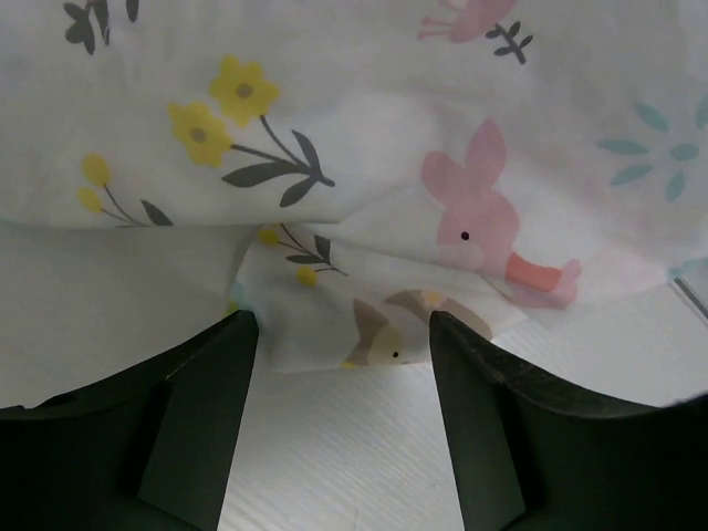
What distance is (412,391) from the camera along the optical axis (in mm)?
168

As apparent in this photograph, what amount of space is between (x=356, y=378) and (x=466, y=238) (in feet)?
0.216

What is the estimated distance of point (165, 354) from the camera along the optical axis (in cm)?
10.2

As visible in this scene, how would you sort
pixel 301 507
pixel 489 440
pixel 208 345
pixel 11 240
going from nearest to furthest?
pixel 489 440
pixel 208 345
pixel 11 240
pixel 301 507

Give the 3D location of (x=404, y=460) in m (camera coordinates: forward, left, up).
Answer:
(0.170, -0.019, -0.074)

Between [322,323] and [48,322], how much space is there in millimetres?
89

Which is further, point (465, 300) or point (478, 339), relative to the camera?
point (465, 300)

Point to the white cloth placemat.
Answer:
[365,165]

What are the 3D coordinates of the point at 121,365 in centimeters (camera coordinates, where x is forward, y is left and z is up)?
(14.5, 8.0, -3.2)

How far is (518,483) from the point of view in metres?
0.070

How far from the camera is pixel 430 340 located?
15.0 cm

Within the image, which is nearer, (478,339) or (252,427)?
(478,339)

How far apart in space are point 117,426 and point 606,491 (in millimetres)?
68

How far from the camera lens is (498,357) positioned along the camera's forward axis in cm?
9.8

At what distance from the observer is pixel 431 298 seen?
157mm

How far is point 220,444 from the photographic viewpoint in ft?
0.372

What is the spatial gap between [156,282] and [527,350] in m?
0.145

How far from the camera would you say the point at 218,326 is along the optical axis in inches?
4.92
